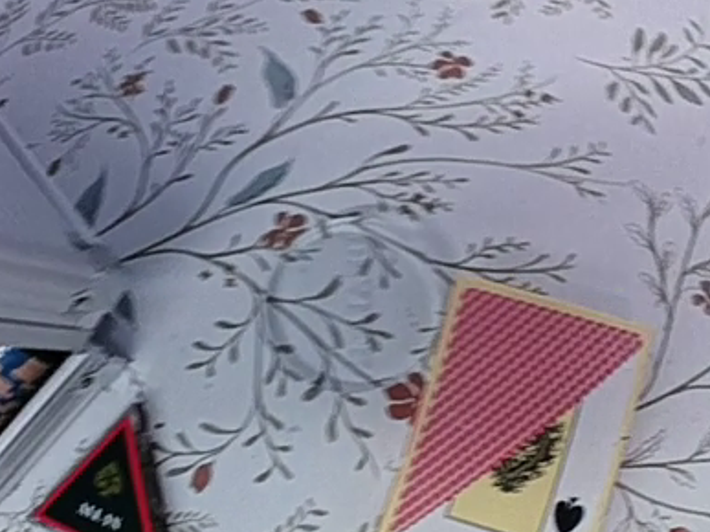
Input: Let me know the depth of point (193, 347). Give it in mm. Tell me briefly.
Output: In this image, the depth of point (193, 347) is roughly 222 millimeters.
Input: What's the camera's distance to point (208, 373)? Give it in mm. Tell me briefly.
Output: The distance between the lens and point (208, 373) is 218 millimeters.
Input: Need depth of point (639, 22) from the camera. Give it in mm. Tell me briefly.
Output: Point (639, 22) lies at roughly 225 millimeters from the camera.
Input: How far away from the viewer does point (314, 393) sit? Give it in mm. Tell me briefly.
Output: From the lens, point (314, 393) is about 210 millimeters away.
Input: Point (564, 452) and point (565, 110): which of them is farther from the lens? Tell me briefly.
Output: Between point (564, 452) and point (565, 110), the more distant from the lens is point (565, 110).
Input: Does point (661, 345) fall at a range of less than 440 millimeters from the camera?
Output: Yes
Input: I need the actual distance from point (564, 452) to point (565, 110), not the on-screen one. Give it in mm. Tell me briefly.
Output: Straight-line distance, point (564, 452) to point (565, 110): 123 millimeters.
